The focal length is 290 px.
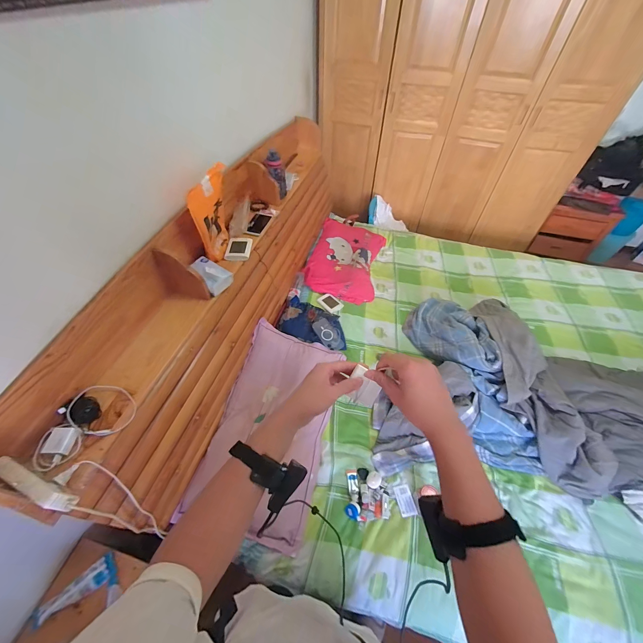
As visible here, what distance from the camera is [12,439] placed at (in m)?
0.602

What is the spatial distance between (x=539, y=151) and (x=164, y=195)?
1.996m

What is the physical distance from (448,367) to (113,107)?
128.1 cm

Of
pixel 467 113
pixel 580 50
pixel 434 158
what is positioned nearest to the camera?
pixel 580 50

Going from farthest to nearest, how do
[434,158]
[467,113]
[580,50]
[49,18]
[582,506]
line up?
1. [434,158]
2. [467,113]
3. [580,50]
4. [582,506]
5. [49,18]

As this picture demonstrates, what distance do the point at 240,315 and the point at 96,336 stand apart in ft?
1.518

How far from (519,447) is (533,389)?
0.734 ft

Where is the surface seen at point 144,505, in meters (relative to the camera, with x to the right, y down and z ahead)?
(-0.468, 0.484, 0.761)

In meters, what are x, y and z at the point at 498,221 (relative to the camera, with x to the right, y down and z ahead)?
(1.244, -0.701, 2.029)

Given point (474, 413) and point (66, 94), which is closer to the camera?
point (66, 94)

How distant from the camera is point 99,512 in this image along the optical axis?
2.149 ft

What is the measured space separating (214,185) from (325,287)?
0.726 m

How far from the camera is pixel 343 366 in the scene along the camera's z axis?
496 mm

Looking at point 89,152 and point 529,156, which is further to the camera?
point 529,156

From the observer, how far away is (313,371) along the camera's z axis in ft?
1.569

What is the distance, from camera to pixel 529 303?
59.69 inches

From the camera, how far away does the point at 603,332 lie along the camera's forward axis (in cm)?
141.3

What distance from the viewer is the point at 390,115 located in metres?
1.772

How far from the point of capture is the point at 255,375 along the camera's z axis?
3.706ft

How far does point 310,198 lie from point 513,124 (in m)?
1.222

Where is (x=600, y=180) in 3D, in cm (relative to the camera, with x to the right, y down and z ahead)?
(178.4, -90.6, 184.8)

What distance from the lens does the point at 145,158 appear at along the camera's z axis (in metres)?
0.836

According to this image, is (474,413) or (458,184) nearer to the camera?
(474,413)
